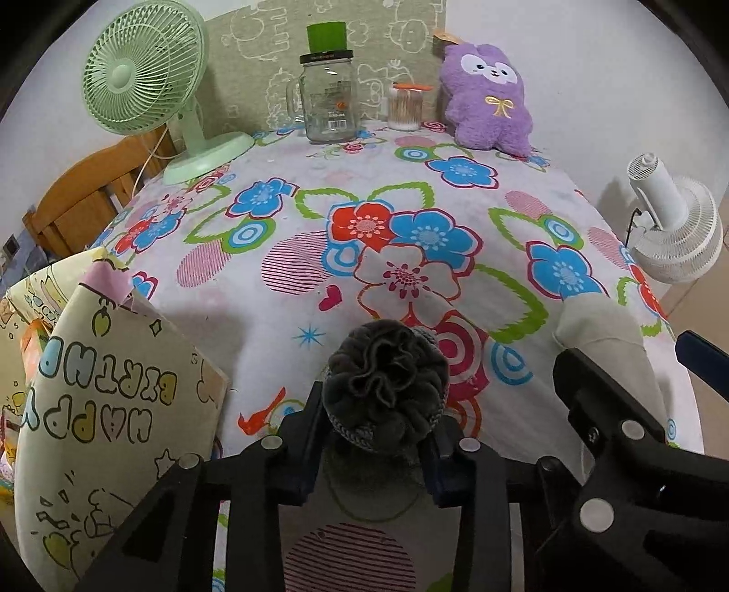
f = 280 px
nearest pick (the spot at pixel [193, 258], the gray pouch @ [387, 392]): gray pouch @ [387, 392]
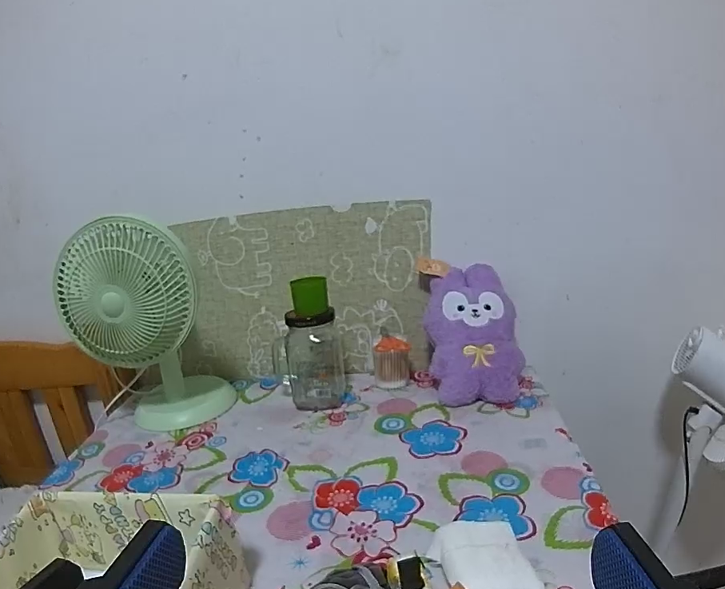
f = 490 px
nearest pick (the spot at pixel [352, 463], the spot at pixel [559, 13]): spot at pixel [352, 463]
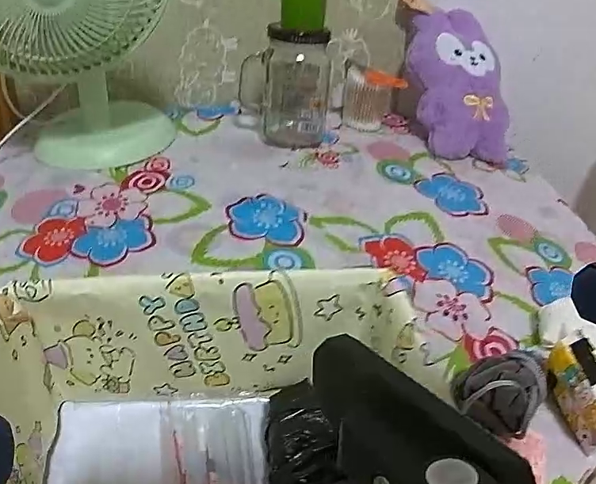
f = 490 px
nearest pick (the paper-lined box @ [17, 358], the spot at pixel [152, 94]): paper-lined box @ [17, 358]
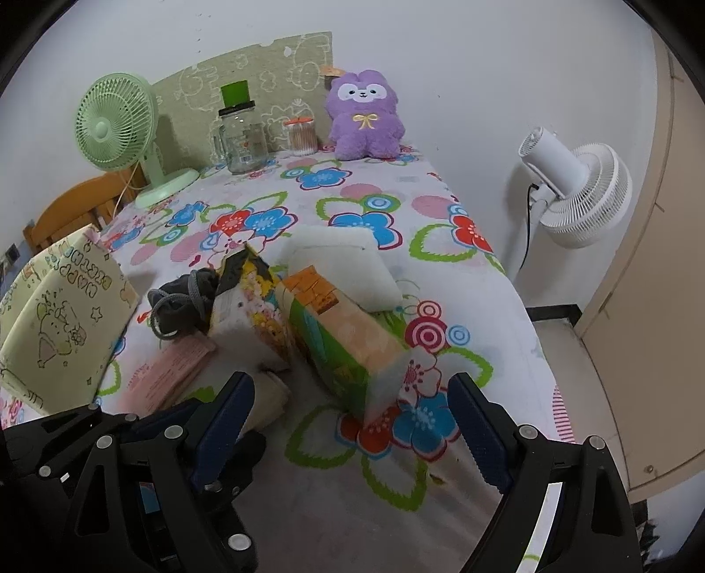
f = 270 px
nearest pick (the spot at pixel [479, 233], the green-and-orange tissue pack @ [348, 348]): green-and-orange tissue pack @ [348, 348]
